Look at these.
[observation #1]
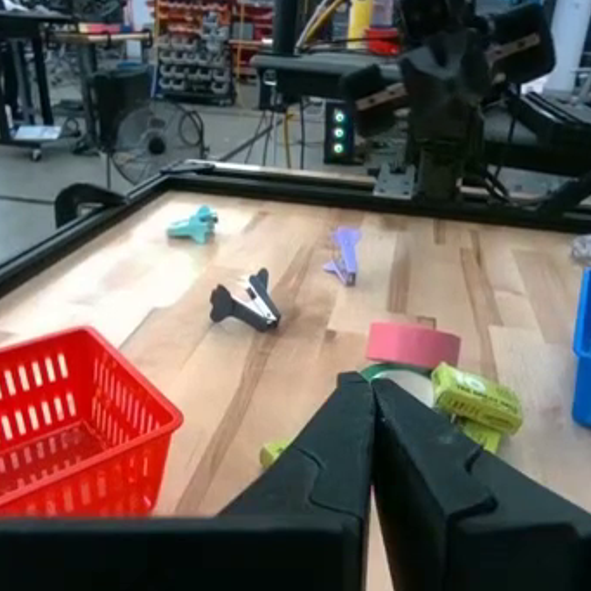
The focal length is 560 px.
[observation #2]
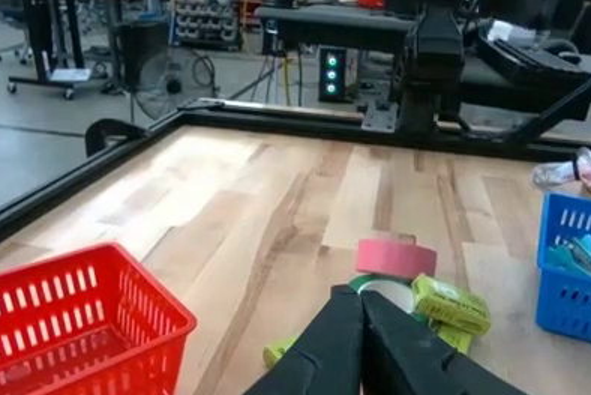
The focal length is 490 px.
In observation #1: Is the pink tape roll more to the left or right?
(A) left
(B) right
B
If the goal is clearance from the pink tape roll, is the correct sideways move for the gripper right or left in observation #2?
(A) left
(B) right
A
